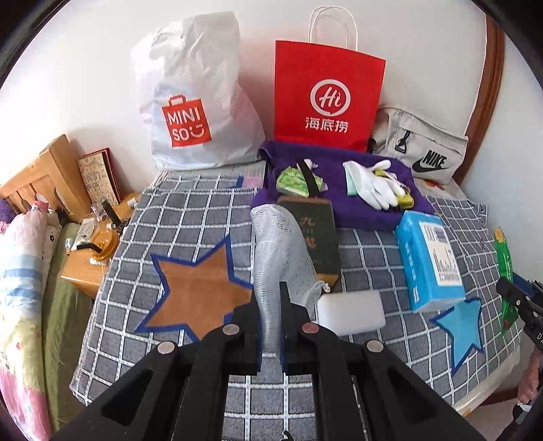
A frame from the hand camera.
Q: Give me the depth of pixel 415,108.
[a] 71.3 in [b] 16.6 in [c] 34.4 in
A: b
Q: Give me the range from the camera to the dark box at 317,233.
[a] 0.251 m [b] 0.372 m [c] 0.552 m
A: a
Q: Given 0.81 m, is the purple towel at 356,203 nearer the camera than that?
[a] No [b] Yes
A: b
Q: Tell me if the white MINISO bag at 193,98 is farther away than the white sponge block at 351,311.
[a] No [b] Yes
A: b
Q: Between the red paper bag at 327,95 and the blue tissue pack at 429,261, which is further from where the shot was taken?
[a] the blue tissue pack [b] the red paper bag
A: b
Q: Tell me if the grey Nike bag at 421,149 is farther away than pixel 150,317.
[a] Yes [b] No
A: a
